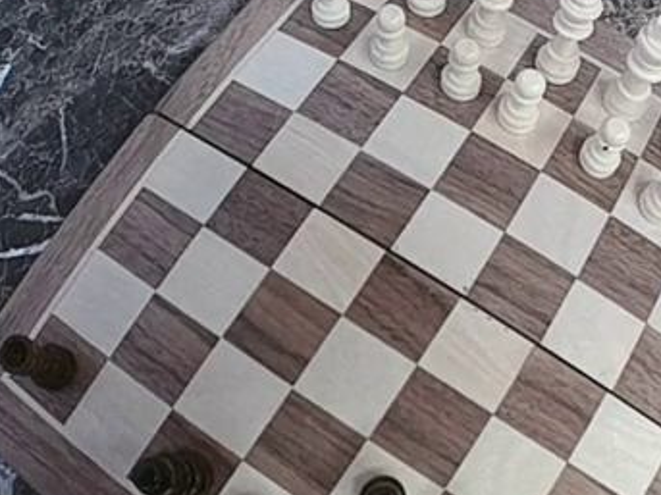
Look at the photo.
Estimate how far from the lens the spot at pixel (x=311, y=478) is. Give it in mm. Roughly 209 mm.
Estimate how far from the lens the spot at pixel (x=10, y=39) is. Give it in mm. Roughly 315 mm.
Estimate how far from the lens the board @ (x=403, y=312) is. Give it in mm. Roughly 225 mm.
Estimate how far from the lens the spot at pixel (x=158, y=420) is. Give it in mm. Roughly 219 mm.
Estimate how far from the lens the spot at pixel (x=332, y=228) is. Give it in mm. Roughly 237 mm.
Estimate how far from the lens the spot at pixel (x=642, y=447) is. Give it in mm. Roughly 203 mm.
